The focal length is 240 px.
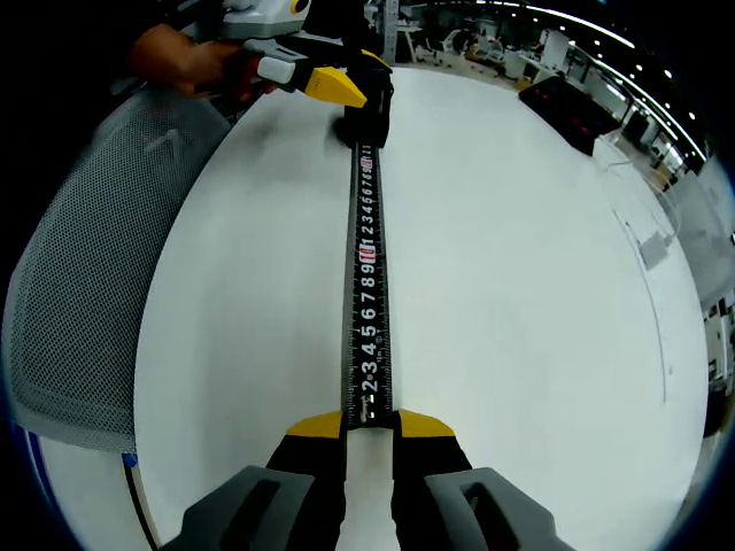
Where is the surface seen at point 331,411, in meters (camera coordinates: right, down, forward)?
(-0.021, 0.065, 0.120)

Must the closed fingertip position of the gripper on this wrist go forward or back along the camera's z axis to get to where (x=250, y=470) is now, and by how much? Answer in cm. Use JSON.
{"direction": "back", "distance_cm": 7.4}

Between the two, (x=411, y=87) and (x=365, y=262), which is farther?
(x=411, y=87)

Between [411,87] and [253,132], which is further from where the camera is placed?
[411,87]

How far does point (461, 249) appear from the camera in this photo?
0.543 feet

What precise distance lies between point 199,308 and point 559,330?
263 millimetres

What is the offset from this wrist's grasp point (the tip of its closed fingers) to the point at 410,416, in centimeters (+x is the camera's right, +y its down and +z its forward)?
(1.3, -0.7, -3.0)

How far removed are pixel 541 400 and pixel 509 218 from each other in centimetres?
14.7

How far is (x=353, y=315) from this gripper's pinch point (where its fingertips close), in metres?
0.05

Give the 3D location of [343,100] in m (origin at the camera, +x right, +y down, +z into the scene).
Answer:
(-0.021, -0.146, 0.143)

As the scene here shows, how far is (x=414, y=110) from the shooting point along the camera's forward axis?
0.26 m

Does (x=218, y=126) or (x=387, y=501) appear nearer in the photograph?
(x=387, y=501)

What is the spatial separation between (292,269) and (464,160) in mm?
199

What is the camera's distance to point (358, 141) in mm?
213

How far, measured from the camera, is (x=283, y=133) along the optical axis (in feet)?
0.79

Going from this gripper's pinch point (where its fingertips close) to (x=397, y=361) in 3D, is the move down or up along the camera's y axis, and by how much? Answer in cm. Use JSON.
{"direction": "up", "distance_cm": 2.3}

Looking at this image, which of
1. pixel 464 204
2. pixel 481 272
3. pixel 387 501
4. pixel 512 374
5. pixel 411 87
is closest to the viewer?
pixel 387 501

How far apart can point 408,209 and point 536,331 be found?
5.19 inches

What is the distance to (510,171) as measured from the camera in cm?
20.5

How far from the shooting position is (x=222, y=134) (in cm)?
26.7

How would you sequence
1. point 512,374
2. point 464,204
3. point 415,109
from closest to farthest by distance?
point 512,374, point 464,204, point 415,109

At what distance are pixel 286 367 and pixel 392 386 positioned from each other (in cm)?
6.1

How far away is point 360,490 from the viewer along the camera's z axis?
10.0 centimetres

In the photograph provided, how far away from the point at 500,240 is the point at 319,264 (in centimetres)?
13.8

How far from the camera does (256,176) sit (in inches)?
8.02

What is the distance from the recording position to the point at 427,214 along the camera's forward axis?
0.18 metres

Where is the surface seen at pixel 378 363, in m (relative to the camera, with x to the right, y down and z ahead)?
(0.004, 0.037, 0.122)
